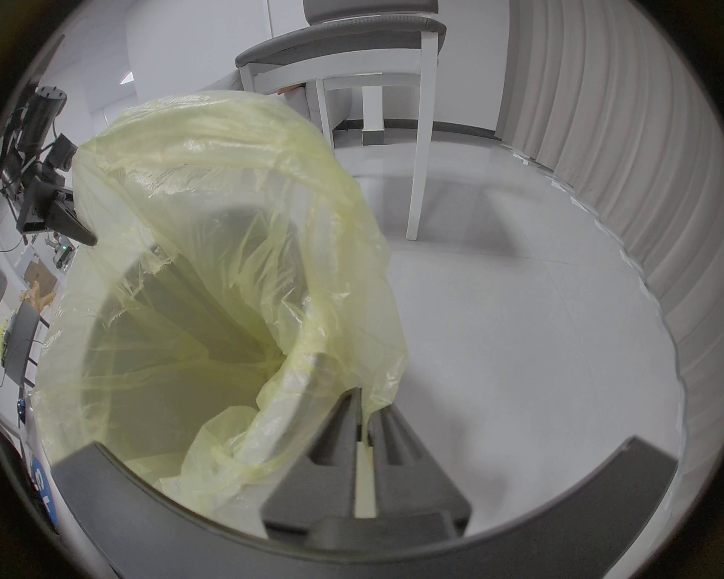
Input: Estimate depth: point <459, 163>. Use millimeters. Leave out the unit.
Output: 837
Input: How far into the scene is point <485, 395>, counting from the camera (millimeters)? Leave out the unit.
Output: 241
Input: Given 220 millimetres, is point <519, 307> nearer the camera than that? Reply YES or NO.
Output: NO.
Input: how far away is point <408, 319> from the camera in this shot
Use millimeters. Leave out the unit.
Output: 334
